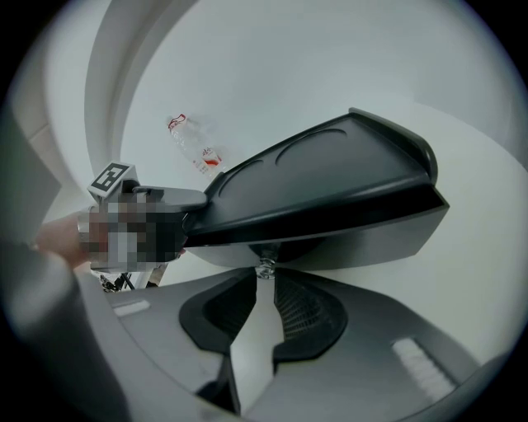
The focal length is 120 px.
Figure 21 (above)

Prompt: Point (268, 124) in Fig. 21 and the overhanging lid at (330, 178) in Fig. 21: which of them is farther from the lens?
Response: That's point (268, 124) in Fig. 21.

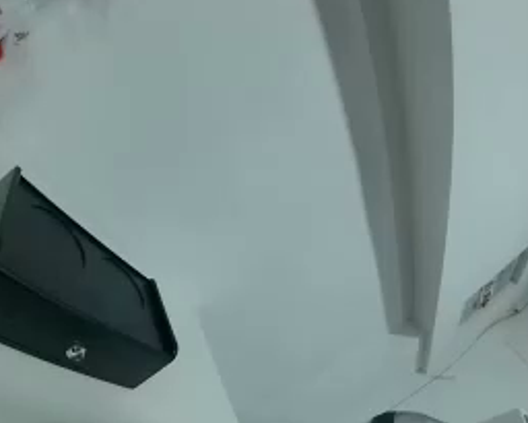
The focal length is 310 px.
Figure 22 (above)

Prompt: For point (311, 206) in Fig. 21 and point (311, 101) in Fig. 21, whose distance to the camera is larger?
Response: The farther one is point (311, 101) in Fig. 21.

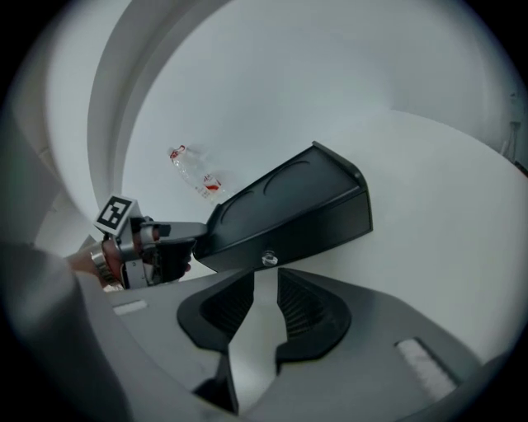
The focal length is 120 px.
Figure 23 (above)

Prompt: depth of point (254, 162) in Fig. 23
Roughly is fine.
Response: It's about 432 millimeters away.

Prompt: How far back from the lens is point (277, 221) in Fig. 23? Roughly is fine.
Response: I'd say 122 millimeters.

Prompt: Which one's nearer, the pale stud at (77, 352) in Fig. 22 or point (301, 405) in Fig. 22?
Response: Should be the pale stud at (77, 352) in Fig. 22.

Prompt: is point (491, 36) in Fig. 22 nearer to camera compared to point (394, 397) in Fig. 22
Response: yep

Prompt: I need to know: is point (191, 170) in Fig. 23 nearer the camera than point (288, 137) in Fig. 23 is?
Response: nope

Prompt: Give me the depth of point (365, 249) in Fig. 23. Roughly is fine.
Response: Roughly 116 millimeters.

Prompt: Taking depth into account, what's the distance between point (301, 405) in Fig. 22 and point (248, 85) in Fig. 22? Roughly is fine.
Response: 1596 millimeters

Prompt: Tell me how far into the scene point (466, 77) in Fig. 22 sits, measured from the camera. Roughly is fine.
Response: 525 millimeters or so.

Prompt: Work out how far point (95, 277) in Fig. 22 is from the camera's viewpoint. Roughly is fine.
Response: I'd say 309 millimeters.

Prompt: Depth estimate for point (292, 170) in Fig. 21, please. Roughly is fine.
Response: It's 114 millimeters away.

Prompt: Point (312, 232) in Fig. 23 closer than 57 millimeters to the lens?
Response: nope

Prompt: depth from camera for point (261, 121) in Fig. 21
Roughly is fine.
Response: It's roughly 325 millimeters from the lens.

